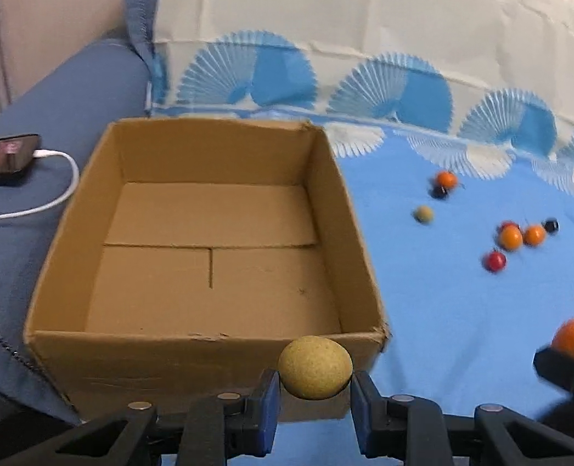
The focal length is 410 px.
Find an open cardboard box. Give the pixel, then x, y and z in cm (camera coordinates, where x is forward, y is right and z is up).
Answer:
(197, 359), at (28.4, -6.7, -9.1)

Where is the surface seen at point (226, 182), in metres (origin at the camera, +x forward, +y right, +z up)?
(0.585, -0.088, 0.073)

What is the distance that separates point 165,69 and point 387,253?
54.3 cm

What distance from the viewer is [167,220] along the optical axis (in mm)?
517

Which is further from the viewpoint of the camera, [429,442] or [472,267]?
[472,267]

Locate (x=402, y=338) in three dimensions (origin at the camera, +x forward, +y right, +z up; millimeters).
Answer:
(444, 132, -120)

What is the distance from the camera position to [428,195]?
66.8 cm

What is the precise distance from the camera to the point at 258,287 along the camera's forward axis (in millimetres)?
453

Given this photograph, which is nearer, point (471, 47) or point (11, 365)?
point (11, 365)

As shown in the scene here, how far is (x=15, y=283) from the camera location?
30.0cm

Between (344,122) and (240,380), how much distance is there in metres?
0.628

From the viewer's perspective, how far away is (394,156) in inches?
29.27

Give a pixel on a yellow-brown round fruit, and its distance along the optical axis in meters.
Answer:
(315,367), 0.137 meters

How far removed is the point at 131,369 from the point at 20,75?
1.035 metres

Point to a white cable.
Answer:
(27, 212)

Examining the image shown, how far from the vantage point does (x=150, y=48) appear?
70.8cm

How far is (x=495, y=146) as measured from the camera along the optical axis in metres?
0.846

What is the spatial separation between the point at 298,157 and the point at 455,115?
0.456m

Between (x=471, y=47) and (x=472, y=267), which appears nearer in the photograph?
(x=472, y=267)

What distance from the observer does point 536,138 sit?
2.740ft

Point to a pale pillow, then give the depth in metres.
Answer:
(383,24), 0.718 metres
